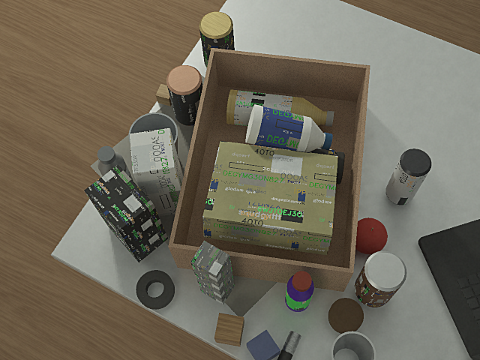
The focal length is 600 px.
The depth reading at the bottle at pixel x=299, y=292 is 94 centimeters.
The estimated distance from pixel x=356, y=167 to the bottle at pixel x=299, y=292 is 25 centimeters.
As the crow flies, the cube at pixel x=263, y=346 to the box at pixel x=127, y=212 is 31 centimeters.
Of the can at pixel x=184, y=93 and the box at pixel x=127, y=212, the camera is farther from the can.
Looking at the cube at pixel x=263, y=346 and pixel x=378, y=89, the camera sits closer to the cube at pixel x=263, y=346.
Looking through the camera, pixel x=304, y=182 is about 100 centimeters away.
